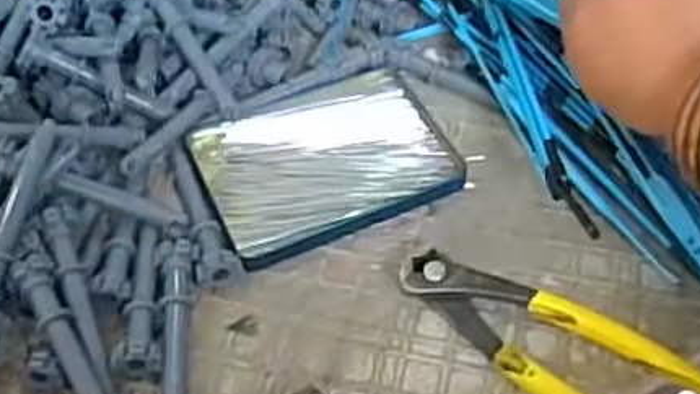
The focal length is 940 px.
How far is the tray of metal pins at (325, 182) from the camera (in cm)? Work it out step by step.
Endpoints: (211, 207), (434, 120)
Actual size ≈ 13.0 cm
Size in pixels = √((434 - 211)² + (207 - 120)²) = 239 px
Depth = focal length × actual size / size in pixels = 940 × 13.0 / 239 = 51.1 cm
